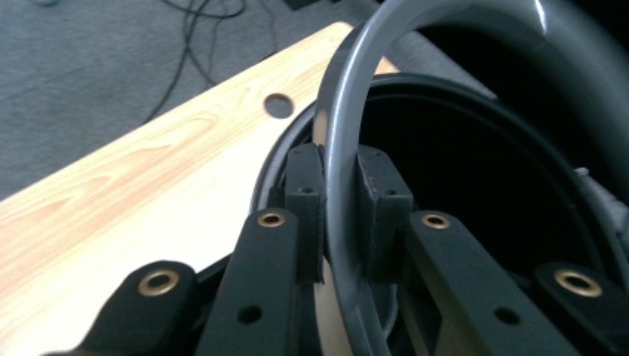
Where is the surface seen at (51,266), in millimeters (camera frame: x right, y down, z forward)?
(-293, 98, 356)

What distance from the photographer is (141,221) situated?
398 millimetres

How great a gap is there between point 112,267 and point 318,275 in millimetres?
377

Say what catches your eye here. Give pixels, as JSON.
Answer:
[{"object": "ring", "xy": [337, 125]}]

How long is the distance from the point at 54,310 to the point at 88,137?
88.6 cm

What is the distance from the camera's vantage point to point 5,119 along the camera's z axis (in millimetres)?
1002

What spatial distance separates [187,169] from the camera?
440 millimetres

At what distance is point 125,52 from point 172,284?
142.9 cm

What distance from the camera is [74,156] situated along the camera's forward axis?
1.010 meters

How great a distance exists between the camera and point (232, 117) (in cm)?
49.0

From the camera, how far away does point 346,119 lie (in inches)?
3.88

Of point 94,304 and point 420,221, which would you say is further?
point 94,304

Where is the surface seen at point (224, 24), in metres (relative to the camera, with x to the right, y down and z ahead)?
(-0.390, -0.668, 1.393)

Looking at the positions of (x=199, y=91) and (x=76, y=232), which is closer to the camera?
(x=76, y=232)

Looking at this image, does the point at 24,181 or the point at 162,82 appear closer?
the point at 24,181

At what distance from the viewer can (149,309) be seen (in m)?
0.054

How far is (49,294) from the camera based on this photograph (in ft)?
1.132

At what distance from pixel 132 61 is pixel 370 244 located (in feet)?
4.575
